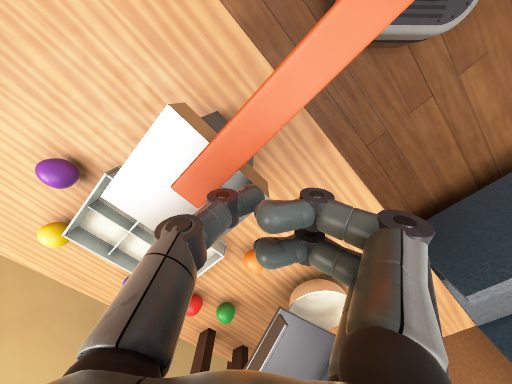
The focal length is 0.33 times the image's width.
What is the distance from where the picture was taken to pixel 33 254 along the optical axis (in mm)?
377

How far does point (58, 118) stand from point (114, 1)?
16.7 cm

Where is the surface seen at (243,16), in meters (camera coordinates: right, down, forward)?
(-0.057, -0.802, 0.862)

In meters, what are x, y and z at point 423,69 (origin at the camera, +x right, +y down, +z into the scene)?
(0.844, -0.617, 0.949)

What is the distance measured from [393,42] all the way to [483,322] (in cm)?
164.4

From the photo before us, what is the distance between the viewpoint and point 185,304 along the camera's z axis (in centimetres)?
6.0

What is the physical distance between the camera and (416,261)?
55 millimetres

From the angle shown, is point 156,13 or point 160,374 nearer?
point 160,374

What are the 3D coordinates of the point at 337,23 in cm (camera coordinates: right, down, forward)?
(4.0, -8.4, 9.4)

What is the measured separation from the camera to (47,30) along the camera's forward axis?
0.215 m

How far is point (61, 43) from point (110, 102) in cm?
7.2

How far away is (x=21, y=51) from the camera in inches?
8.83

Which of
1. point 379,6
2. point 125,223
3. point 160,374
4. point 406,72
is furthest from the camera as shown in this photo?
point 406,72

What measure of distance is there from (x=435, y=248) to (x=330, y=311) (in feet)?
3.345

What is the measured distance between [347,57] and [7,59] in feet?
1.254

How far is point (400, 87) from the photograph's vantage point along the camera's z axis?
3.237 feet

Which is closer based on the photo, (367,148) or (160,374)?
(160,374)

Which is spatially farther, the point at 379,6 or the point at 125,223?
the point at 125,223

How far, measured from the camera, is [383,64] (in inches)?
37.05

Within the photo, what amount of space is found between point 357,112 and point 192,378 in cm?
125.4

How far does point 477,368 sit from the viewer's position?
118.3 centimetres

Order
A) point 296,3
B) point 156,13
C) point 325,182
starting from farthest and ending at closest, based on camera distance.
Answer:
point 296,3 > point 325,182 > point 156,13

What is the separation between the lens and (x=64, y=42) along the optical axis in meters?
0.220
